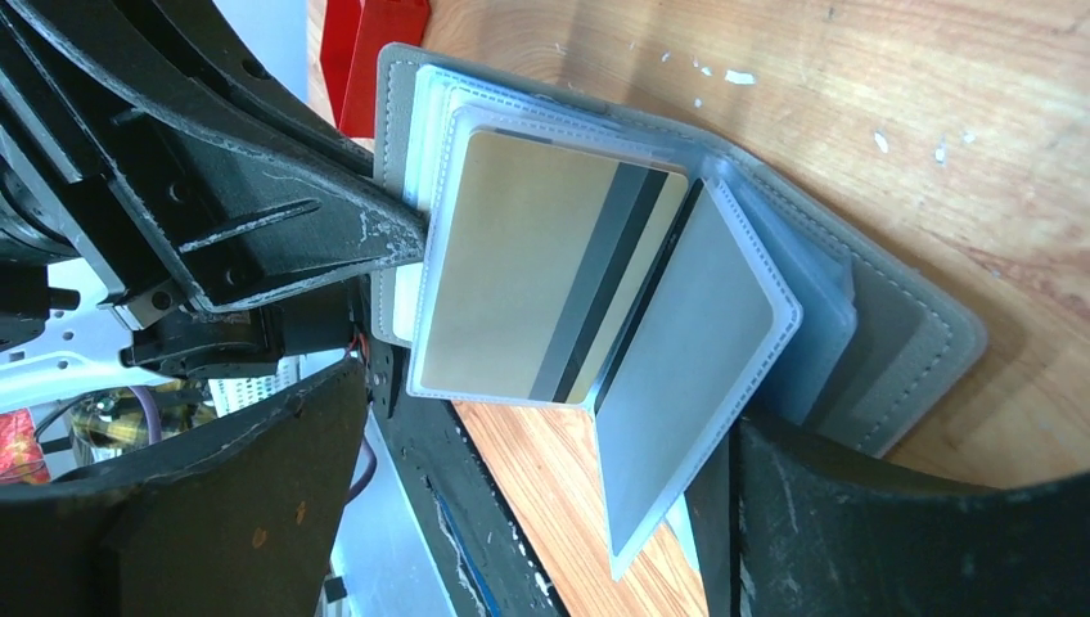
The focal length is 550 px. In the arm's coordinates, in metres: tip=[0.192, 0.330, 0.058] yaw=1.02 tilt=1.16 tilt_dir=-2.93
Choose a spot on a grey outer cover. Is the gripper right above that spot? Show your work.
Grey outer cover: pixel (918, 343)
Where the gripper would land: (575, 361)
Gap right in the picture ≈ 0.079 m
Gap up in the picture ≈ 0.018 m
Picture right, in the arm's axes = (cos(yaw), sin(yaw)) = (cos(1.02), sin(1.02)) = (0.523, 0.852)
Picture up, in the arm's axes = (-sin(yaw), cos(yaw)) = (-0.852, 0.523)
Move = gap right * picture right + gap up * picture up = 0.079 * (0.523, 0.852) + 0.018 * (-0.852, 0.523) = (0.026, 0.077) m
Goal = tip + move = (0.192, 0.330) + (0.026, 0.077) = (0.218, 0.407) m
Distance to move = sqrt(0.026^2 + 0.077^2) = 0.081 m
Lined up (within 0.02 m)? 0.081 >= 0.02, so no
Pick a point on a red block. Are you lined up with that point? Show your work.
Red block: pixel (369, 25)
Where the gripper would land: (575, 361)
Gap right in the picture ≈ -0.160 m
Gap up in the picture ≈ 0.136 m
Picture right, in the arm's axes = (cos(yaw), sin(yaw)) = (cos(1.02), sin(1.02)) = (0.523, 0.852)
Picture up, in the arm's axes = (-sin(yaw), cos(yaw)) = (-0.852, 0.523)
Move = gap right * picture right + gap up * picture up = -0.160 * (0.523, 0.852) + 0.136 * (-0.852, 0.523) = (-0.200, -0.065) m
Goal = tip + move = (0.192, 0.330) + (-0.200, -0.065) = (-0.008, 0.265) m
Distance to move = sqrt((-0.200)^2 + (-0.065)^2) = 0.210 m
Lined up (within 0.02 m)? 0.210 >= 0.02, so no
